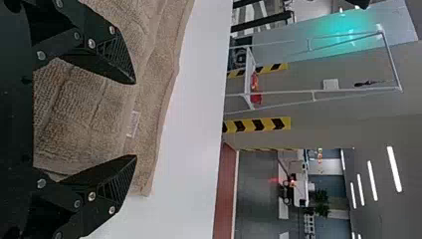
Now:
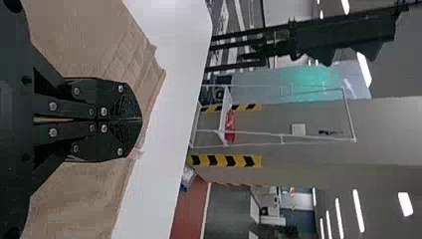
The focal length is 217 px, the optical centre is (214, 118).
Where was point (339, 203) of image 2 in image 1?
[372, 165]
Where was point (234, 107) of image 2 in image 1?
[257, 69]
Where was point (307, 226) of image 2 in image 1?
[336, 191]
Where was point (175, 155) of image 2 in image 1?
[214, 90]
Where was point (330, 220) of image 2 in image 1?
[362, 183]
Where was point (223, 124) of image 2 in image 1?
[248, 88]
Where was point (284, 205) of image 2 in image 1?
[312, 171]
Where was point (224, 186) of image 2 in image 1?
[252, 154]
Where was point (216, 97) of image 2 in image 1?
[237, 61]
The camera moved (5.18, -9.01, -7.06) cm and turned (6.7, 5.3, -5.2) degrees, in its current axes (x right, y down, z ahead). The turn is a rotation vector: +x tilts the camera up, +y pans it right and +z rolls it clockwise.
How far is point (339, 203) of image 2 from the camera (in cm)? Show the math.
Match in image 1: (372, 165)
Lens distortion: small
Without the rotation = (372, 165) rotated by (-6.7, -5.3, 5.2) degrees = (342, 202)
Disparity in x = 342 − 339 = 3 px, too small to triangulate
Depth ≈ 716.0 cm
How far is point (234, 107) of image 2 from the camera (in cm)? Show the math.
Match in image 1: (257, 69)
Lens distortion: small
Without the rotation = (257, 69) rotated by (-6.7, -5.3, 5.2) degrees = (239, 99)
Disparity in y = 99 − 107 = -8 px, too small to triangulate
Depth ≈ 251.0 cm
